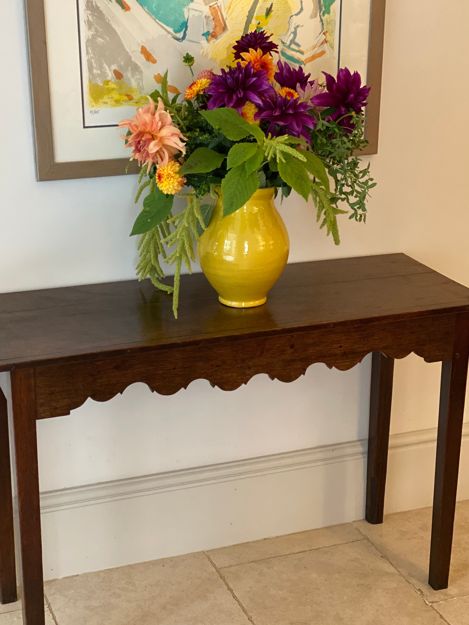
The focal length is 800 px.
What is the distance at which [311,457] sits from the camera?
2.37m

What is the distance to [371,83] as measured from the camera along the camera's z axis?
2108mm

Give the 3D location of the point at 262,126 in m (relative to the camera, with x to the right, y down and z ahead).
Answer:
(0.06, -0.39, 1.68)

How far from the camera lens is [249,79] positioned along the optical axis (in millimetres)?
1645

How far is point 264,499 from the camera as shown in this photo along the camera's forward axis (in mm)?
2346

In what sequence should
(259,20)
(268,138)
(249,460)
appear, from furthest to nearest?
1. (249,460)
2. (259,20)
3. (268,138)

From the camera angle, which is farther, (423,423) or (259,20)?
(423,423)

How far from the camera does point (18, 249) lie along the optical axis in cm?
193

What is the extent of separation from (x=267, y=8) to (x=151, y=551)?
58.5 inches

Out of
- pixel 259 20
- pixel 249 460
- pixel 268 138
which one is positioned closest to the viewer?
pixel 268 138

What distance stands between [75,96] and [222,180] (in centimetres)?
48

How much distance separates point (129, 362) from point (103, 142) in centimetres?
57

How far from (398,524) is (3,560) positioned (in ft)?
3.85

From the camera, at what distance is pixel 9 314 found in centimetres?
180

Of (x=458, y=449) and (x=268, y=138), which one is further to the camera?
(x=458, y=449)

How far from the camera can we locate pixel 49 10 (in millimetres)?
1775

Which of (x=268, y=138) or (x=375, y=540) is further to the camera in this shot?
(x=375, y=540)

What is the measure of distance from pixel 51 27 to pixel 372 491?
1587 millimetres

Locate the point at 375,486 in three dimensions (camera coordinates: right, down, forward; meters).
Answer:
(0.43, 0.53, 2.42)

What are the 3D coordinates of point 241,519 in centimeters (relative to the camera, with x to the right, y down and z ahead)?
(2, 61, 233)

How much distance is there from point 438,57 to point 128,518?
1.53 meters

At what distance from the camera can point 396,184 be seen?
7.35 ft

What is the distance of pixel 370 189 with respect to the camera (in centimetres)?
222
